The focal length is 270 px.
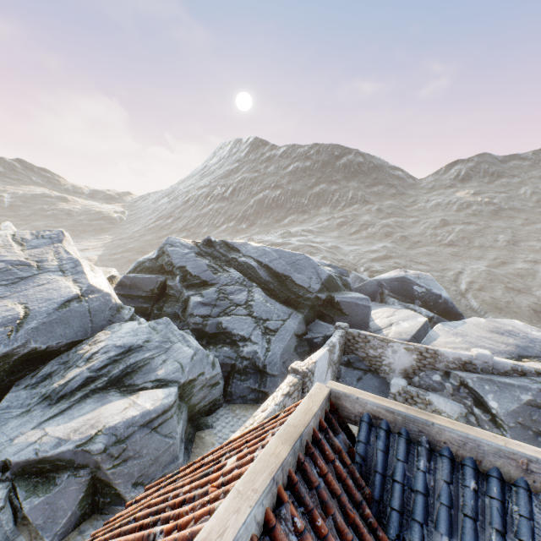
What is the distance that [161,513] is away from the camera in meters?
2.93

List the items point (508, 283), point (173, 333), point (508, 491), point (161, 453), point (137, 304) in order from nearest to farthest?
point (508, 491) < point (161, 453) < point (173, 333) < point (137, 304) < point (508, 283)

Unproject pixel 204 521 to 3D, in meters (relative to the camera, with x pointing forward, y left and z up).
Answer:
(2.02, 0.50, -1.87)

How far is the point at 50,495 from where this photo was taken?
21.9 ft

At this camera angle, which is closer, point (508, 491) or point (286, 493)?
point (286, 493)

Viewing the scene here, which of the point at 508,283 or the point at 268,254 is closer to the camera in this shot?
the point at 268,254

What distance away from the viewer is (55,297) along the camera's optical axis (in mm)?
11477

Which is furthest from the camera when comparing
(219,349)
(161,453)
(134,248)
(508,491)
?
(134,248)

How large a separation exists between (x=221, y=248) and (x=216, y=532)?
722 inches

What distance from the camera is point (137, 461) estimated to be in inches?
303

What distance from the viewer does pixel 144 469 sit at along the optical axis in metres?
7.78

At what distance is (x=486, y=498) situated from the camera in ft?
7.82

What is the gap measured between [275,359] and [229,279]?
19.9 ft

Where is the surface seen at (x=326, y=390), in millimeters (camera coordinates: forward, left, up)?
(3131, -651, -1394)

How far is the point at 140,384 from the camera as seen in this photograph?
961cm

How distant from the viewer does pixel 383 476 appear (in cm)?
267

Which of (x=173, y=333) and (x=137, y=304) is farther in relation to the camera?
(x=137, y=304)

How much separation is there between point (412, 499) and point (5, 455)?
10056 millimetres

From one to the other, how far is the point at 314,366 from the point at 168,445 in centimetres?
558

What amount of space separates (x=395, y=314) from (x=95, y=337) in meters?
17.8

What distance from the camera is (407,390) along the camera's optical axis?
13062mm

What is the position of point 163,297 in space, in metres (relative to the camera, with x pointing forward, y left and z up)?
(17.58, 6.95, -1.73)

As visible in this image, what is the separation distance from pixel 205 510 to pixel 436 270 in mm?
48722
